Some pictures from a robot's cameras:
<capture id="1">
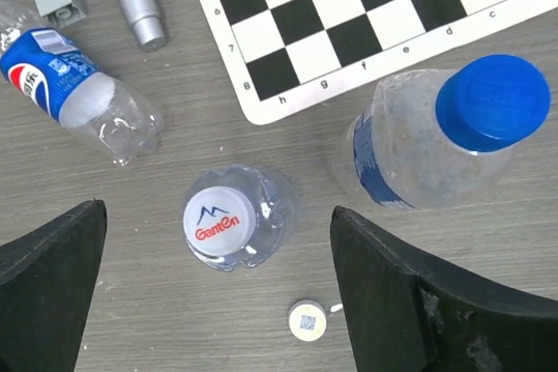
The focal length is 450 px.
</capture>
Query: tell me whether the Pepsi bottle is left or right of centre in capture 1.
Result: Left
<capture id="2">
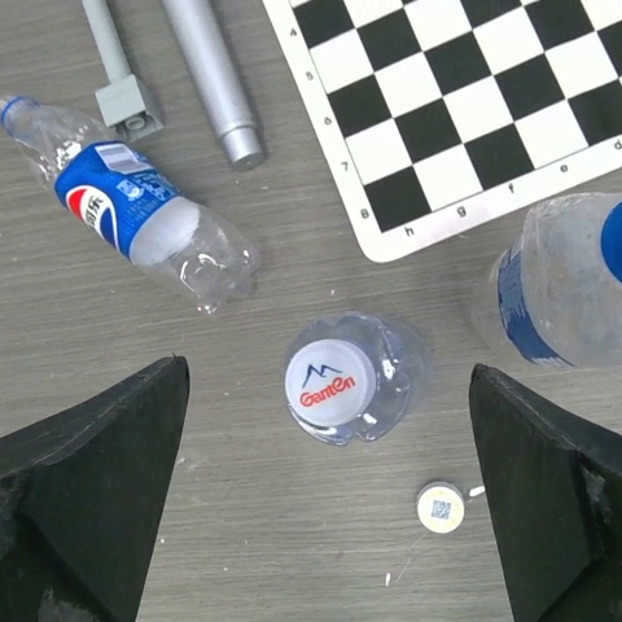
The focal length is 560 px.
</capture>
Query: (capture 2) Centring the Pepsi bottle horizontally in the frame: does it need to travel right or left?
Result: Right
